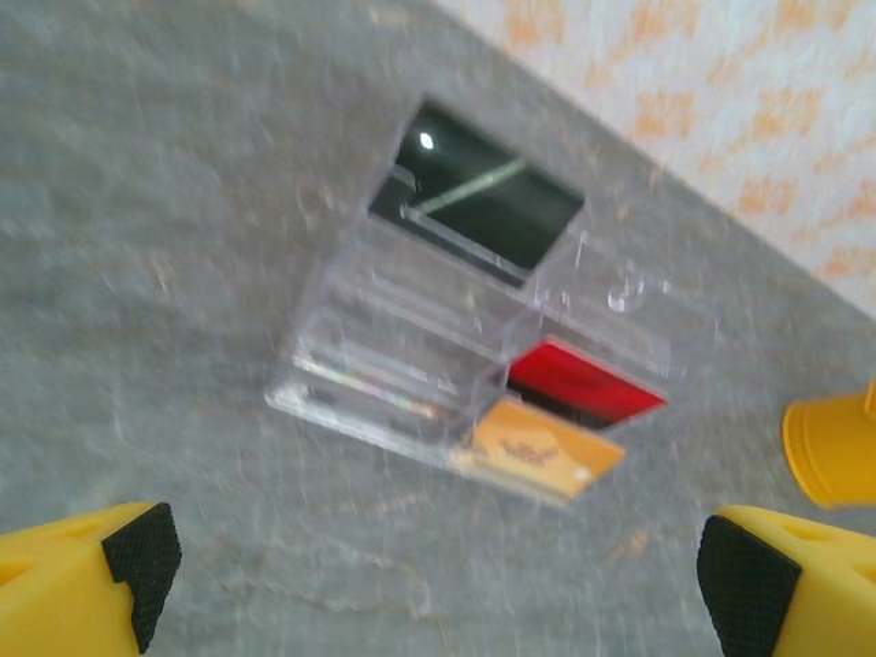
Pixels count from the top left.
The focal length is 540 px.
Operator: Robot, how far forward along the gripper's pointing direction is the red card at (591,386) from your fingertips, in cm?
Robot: 17.2
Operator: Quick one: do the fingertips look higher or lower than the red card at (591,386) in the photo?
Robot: lower
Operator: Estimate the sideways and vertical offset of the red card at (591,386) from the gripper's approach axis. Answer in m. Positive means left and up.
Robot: -0.080, -0.077
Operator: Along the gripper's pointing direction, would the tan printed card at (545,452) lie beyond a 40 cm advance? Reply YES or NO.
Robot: NO
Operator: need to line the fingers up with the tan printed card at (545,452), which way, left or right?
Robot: right
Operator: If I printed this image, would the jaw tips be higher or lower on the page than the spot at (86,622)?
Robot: higher
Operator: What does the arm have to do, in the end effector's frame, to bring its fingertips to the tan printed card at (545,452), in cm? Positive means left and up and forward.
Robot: -5.8, -11.4, 16.5
